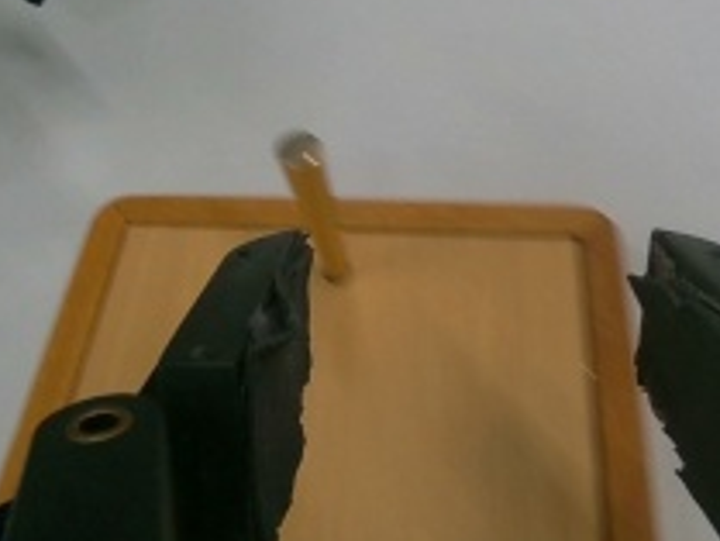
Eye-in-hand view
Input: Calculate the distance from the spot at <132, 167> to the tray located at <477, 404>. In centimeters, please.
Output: 12cm
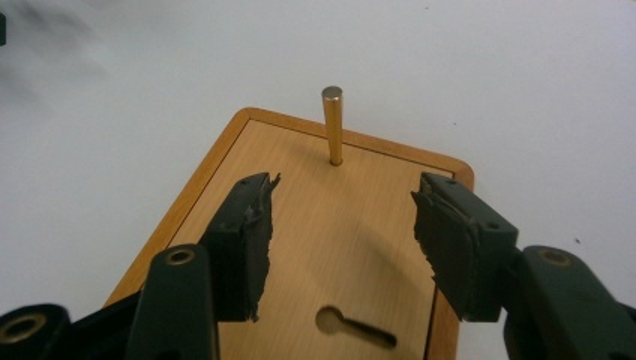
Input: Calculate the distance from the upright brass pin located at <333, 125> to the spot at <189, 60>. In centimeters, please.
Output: 15cm
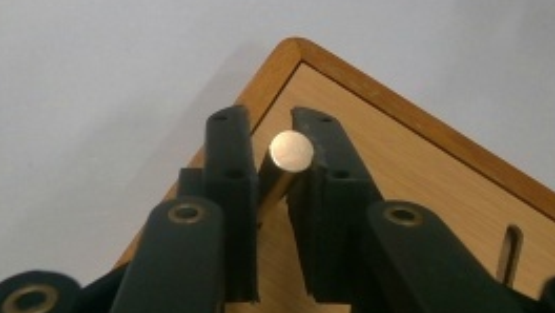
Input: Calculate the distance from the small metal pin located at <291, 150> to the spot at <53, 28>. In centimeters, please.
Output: 10cm
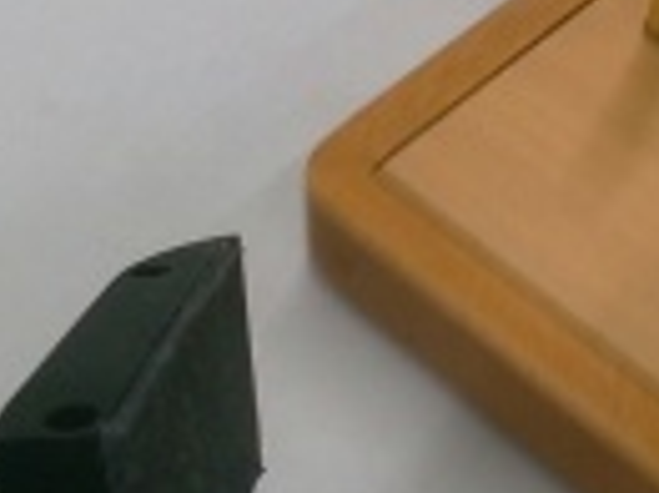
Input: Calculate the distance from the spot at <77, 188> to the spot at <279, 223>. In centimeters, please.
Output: 3cm
